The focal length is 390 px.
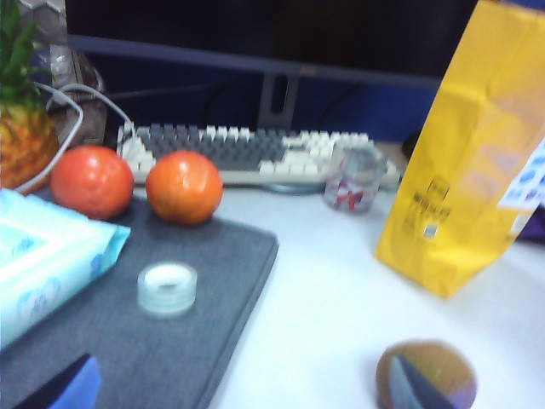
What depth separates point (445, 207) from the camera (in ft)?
1.249

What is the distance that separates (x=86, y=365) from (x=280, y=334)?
0.865 feet

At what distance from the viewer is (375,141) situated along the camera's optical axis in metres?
0.816

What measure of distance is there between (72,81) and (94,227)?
287 millimetres

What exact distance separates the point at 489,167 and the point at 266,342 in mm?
251

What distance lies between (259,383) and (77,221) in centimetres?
20.5

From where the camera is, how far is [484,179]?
35.5cm

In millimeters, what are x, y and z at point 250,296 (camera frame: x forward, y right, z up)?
(343, -26, -80)

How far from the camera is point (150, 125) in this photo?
0.676 meters

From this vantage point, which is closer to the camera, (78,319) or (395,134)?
(78,319)

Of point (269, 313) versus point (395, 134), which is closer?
point (269, 313)

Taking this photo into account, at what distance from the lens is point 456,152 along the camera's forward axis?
36.0 centimetres

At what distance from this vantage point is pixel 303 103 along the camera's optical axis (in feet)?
2.395

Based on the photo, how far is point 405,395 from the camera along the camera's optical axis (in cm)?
8.3

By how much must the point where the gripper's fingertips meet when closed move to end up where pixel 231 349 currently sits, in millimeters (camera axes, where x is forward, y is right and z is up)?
(201, -28, -72)

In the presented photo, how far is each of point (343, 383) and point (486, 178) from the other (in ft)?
0.724

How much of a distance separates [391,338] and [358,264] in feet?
0.364

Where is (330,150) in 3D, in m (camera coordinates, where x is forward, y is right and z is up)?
(0.659, 0.087, 0.094)

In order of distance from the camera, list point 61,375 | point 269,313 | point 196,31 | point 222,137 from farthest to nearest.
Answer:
point 222,137
point 196,31
point 269,313
point 61,375

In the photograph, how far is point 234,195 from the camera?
0.561 metres

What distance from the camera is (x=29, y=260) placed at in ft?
0.916

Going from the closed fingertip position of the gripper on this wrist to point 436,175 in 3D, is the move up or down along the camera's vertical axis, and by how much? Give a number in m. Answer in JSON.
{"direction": "up", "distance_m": 0.067}

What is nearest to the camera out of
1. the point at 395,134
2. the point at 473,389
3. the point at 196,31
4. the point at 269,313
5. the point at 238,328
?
the point at 473,389

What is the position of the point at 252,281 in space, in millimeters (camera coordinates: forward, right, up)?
(361, -25, -71)

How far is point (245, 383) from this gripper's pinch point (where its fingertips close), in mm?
217

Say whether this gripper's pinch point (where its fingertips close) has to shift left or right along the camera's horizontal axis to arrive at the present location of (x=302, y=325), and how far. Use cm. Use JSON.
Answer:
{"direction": "right", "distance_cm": 3.0}

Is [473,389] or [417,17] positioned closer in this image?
[473,389]
